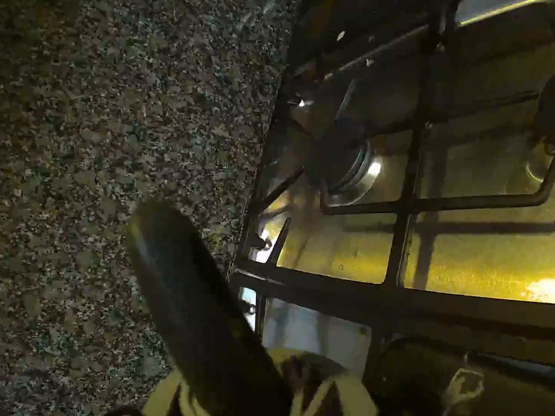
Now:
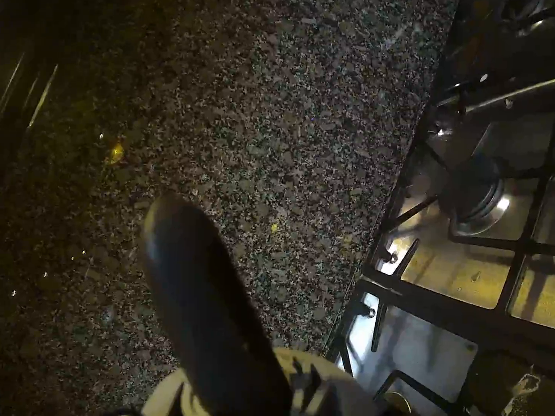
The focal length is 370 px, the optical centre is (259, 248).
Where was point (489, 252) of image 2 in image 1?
[368, 222]
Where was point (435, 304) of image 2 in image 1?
[317, 289]
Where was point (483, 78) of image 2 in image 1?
[340, 36]
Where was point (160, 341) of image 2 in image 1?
[0, 386]
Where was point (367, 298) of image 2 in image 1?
[245, 293]
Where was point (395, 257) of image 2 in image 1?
[268, 243]
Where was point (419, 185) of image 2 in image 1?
[284, 160]
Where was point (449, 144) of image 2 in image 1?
[310, 115]
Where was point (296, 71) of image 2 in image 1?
[134, 41]
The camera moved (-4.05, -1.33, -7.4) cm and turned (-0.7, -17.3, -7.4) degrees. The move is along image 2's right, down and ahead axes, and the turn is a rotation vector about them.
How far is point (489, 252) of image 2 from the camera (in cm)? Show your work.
Same point in image 1: (368, 222)
Lens distortion: too large to triangulate
Depth ≈ 35.4 cm
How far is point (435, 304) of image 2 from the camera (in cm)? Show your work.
Same point in image 1: (317, 289)
Lens distortion: small
Corrected for the turn = (317, 289) rotated by (0.7, 17.3, 7.4) degrees = (434, 304)
Disparity in x = 434 - 435 = -1 px, too small to triangulate
Depth ≈ 38.7 cm
